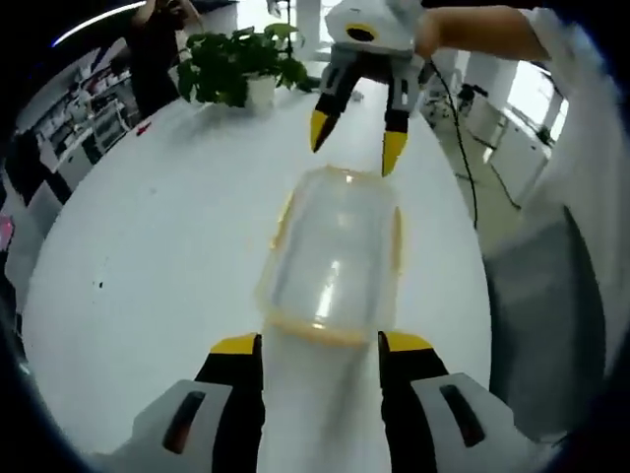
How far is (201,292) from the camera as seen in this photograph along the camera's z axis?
214 millimetres

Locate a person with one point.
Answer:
(152, 49)

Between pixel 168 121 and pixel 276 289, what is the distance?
75.6 cm

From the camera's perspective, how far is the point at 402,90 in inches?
6.08

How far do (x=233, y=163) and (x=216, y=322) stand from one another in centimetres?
28.8

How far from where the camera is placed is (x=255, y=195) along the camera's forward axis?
30.7cm

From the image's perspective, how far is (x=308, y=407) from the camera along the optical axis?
15.3 centimetres

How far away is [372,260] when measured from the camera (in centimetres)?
25.3

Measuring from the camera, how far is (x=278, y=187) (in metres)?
0.319

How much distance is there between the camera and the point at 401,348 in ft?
0.274

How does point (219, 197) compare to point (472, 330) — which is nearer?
point (472, 330)

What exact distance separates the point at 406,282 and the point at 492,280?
181 millimetres

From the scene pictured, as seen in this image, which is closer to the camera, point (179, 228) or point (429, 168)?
point (179, 228)

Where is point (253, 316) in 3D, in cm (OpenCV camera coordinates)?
(-7.1, 8.6, 20.5)

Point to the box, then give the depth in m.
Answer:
(335, 256), 0.254 m

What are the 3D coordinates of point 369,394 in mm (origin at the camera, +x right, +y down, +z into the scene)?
(50, 159, 162)

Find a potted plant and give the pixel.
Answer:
(239, 64)

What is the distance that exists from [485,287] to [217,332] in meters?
0.365

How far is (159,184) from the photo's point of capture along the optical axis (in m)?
0.321

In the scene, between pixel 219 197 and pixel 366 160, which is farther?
pixel 366 160
